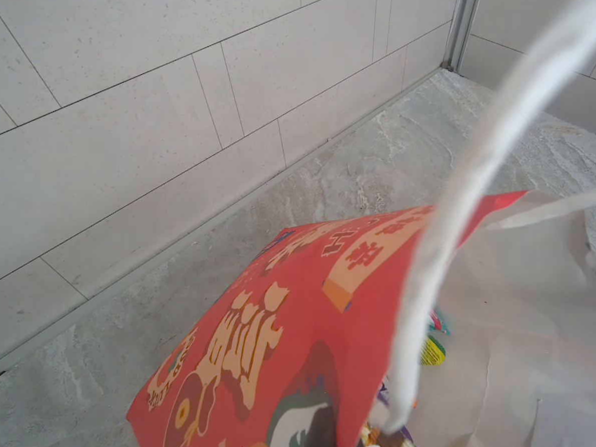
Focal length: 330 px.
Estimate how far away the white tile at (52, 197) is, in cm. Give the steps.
Physical span ≈ 11.9 cm
Endpoints: (22, 126), (69, 237)
Span in pixels = √((69 − 22)² + (237 − 126)²) = 121 px
Distance = focal length × physical span ÷ span in pixels = 330 × 11.9 ÷ 121 = 32.5 cm
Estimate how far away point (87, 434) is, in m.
0.32
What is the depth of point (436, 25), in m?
0.68
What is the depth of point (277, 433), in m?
0.11
